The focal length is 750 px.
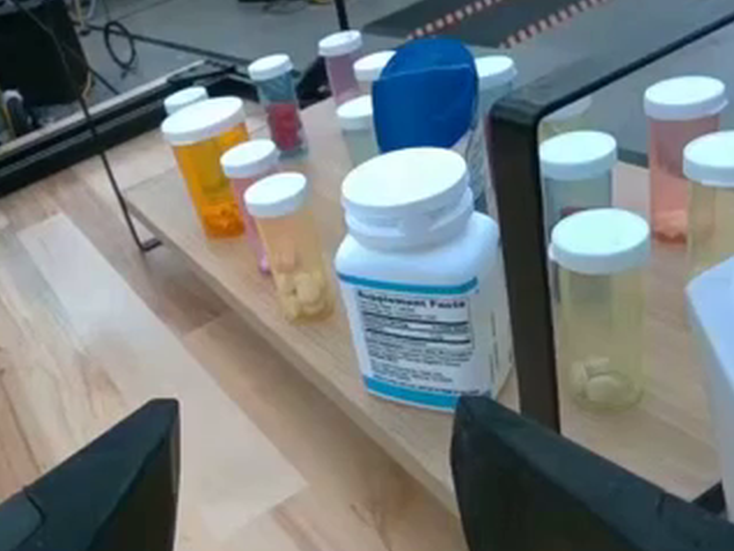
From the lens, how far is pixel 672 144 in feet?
1.014

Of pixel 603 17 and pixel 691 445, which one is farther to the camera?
pixel 603 17

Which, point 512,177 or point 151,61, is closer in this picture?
point 512,177

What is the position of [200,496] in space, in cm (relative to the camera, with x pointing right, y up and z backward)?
(-7.2, -9.6, -31.3)

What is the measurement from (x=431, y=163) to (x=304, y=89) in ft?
1.496

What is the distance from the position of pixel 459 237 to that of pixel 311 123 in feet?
1.065

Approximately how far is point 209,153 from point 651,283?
217 millimetres

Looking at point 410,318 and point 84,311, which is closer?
point 410,318

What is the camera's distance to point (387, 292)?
244 mm

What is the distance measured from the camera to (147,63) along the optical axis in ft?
15.186

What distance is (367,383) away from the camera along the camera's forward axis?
27.9 cm

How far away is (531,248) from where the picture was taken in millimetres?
185

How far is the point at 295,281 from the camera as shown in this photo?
324 millimetres

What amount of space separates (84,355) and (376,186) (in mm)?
266

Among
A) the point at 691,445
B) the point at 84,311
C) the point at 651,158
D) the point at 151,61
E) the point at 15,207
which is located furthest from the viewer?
the point at 151,61

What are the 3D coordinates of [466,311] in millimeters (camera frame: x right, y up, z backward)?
(30, -11, -241)

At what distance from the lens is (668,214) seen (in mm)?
328

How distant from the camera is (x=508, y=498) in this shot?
0.285ft

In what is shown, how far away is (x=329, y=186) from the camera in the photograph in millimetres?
444

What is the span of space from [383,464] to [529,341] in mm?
131

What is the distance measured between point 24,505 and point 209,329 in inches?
14.20

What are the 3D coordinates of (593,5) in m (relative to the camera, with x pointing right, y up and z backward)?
(1.038, 1.261, -3.756)

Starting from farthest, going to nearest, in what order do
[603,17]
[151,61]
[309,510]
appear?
1. [151,61]
2. [603,17]
3. [309,510]
